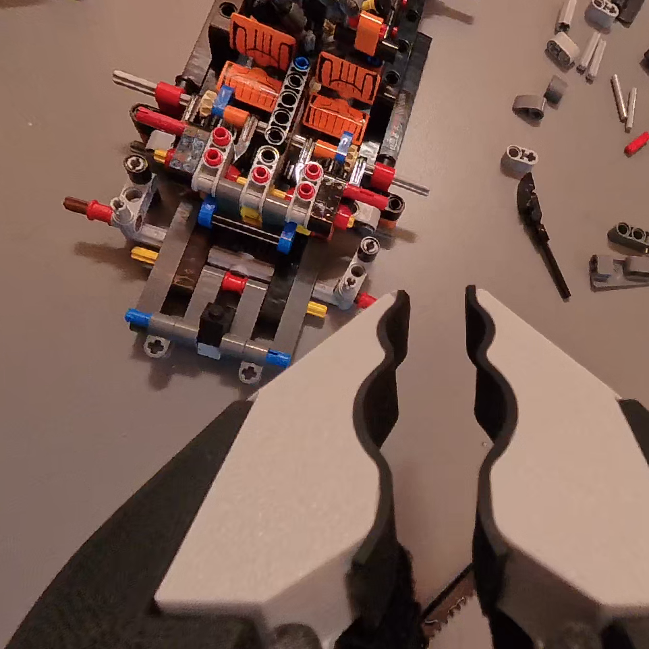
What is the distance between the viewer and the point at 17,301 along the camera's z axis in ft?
0.725

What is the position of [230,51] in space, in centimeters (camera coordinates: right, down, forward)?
(-3.3, -10.7, 23.1)

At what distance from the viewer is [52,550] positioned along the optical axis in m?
0.200

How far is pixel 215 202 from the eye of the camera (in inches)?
8.04

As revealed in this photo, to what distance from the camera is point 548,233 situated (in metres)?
0.235

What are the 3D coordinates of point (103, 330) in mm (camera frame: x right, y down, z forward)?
(-76, 3, 219)

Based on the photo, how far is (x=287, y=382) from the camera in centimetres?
10.1

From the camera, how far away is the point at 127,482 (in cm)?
20.6

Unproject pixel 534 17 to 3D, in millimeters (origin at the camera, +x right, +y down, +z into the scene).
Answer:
(107, -155, 264)

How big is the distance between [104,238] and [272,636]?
0.192 metres

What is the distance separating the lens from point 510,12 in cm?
26.4

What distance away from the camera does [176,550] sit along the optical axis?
73mm

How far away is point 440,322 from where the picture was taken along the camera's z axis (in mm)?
224
